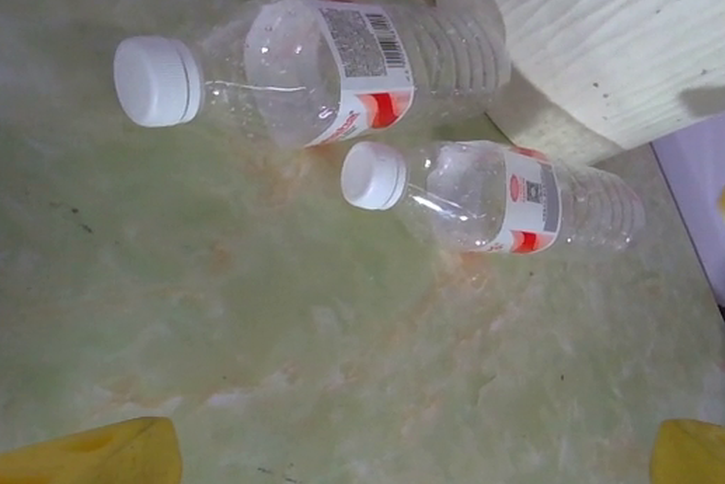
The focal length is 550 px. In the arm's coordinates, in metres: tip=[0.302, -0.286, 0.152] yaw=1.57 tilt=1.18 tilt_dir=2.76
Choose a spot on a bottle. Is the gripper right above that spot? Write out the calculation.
Bottle: at (306, 70)
Spot straight below the gripper: (145, 476)
Gap right in the image: about 0.007 m
Gap up in the image: about 0.149 m
Image right, in the arm's axes = (cos(yaw), sin(yaw)) = (cos(1.57), sin(1.57)) = (0.001, 1.000)
Image up, in the arm's axes = (-sin(yaw), cos(yaw)) = (-1.000, 0.001)
Move = gap right * image right + gap up * image up = 0.007 * (0.001, 1.000) + 0.149 * (-1.000, 0.001) = (-0.149, 0.007) m
New position = tip + move = (0.302, -0.286) + (-0.149, 0.007) = (0.153, -0.279) m
Length of the move = sqrt((-0.149)^2 + 0.007^2) = 0.149 m
Lined up (within 0.02 m)? 0.149 >= 0.02, so no
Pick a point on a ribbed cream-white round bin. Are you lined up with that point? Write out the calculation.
Ribbed cream-white round bin: at (649, 16)
Spot straight below the gripper: (145, 476)
Gap right in the image: about 0.174 m
Gap up in the image: about 0.249 m
Image right, in the arm's axes = (cos(yaw), sin(yaw)) = (cos(1.57), sin(1.57)) = (0.001, 1.000)
Image up, in the arm's axes = (-sin(yaw), cos(yaw)) = (-1.000, 0.001)
Move = gap right * image right + gap up * image up = 0.174 * (0.001, 1.000) + 0.249 * (-1.000, 0.001) = (-0.249, 0.174) m
New position = tip + move = (0.302, -0.286) + (-0.249, 0.174) = (0.053, -0.112) m
Length of the move = sqrt((-0.249)^2 + 0.174^2) = 0.304 m
Lined up (within 0.02 m)? 0.304 >= 0.02, so no
